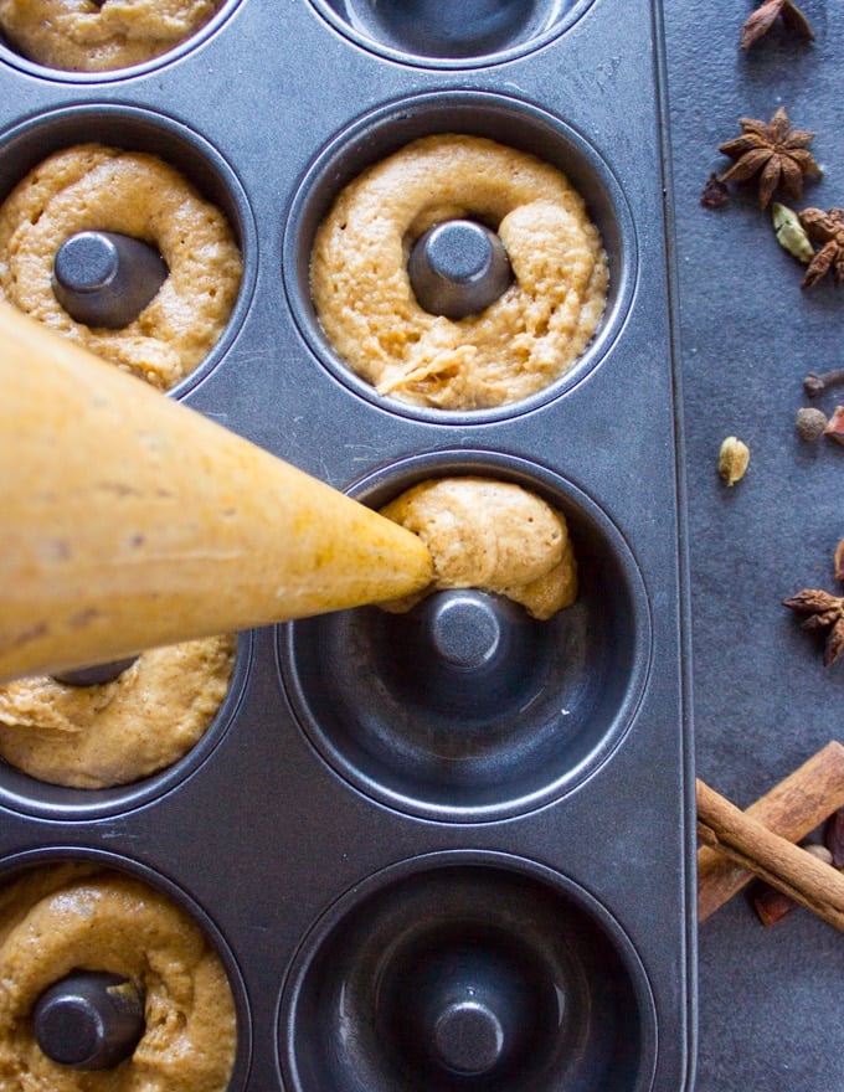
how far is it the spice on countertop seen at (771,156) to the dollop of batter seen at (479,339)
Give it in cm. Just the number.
10.3
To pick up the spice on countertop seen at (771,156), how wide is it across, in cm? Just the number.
2.6
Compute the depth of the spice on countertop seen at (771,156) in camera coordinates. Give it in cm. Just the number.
40.1
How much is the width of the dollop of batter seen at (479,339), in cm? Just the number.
6.7
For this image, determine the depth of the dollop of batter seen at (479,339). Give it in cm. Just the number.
35.6
